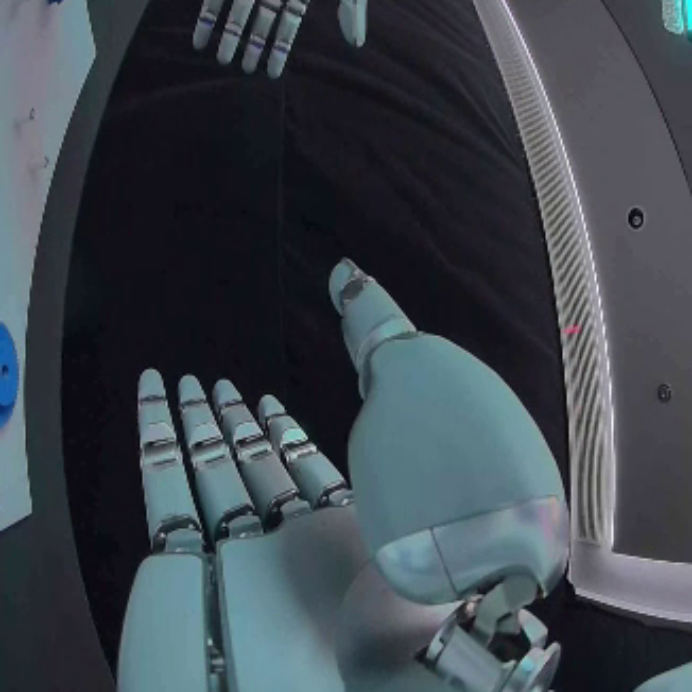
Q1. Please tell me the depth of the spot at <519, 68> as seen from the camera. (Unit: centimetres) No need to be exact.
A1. 122 centimetres.

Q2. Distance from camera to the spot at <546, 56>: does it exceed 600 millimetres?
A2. Yes.

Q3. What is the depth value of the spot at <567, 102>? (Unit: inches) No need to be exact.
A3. 39 inches.

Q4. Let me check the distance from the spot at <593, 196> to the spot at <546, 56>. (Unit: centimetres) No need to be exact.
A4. 78 centimetres.

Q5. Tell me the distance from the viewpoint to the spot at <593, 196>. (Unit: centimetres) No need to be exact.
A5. 94 centimetres.

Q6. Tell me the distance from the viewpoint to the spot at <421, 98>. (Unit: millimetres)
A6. 948 millimetres.

